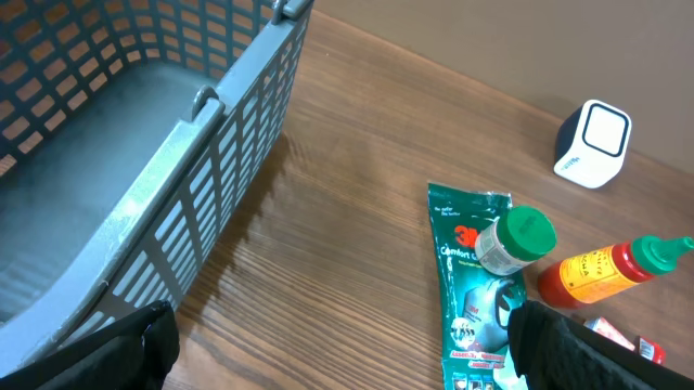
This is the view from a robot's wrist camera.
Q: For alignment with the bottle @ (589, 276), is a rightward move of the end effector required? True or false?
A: true
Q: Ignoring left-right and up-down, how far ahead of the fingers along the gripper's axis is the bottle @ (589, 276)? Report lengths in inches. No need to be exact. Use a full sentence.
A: Along the gripper's pointing direction, the bottle @ (589, 276) lies ahead of the fingertips by 10 inches.
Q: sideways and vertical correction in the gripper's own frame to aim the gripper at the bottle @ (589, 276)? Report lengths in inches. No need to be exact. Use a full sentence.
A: The alignment correction needed for the bottle @ (589, 276) in the gripper frame is 11 inches to the right and 8 inches down.
